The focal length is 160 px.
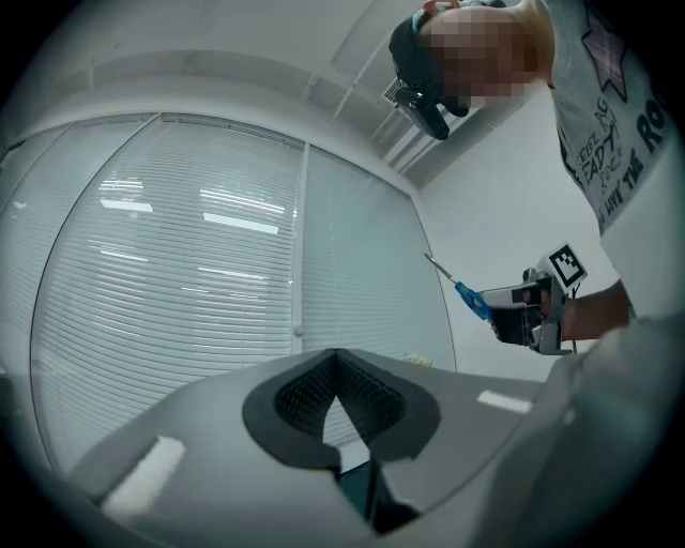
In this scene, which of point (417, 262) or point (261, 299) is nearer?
point (261, 299)

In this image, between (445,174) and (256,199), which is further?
(445,174)

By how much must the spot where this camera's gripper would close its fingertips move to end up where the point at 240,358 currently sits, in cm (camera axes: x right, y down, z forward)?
(-31.3, 20.4, 29.3)

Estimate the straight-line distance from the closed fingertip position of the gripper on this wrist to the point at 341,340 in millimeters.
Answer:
524

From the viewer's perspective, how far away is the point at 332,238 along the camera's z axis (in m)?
0.76

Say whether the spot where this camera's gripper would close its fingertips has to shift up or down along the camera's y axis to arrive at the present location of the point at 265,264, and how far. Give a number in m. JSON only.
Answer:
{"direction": "up", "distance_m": 0.080}

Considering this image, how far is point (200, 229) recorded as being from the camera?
456 millimetres

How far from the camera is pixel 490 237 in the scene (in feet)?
3.42

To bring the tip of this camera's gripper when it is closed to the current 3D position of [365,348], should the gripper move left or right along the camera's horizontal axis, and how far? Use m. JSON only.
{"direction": "right", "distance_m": 0.087}

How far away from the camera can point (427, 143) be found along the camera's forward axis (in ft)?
4.37

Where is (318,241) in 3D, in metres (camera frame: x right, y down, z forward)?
(-0.106, -0.138, 0.707)

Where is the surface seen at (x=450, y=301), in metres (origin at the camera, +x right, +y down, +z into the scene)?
(0.835, 0.226, 1.107)

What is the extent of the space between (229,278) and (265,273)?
0.12 metres

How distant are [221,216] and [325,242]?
17.62 inches

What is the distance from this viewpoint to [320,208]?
792 millimetres

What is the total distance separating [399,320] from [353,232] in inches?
20.40

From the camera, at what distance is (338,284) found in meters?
0.68

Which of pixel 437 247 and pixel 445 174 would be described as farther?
pixel 445 174

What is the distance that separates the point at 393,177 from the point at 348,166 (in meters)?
0.64

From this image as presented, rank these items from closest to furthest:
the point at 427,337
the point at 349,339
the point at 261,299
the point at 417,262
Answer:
1. the point at 261,299
2. the point at 349,339
3. the point at 427,337
4. the point at 417,262

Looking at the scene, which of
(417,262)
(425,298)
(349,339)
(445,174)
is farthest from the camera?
(445,174)

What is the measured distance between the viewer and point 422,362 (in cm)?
43.0

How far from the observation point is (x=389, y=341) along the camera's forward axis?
2.286 ft

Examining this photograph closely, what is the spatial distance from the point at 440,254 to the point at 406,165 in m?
1.12

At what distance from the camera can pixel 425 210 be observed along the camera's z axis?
1.59 meters

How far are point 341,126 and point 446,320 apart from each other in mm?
2171

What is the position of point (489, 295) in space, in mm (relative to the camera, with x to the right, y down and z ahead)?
(218, 35, 189)
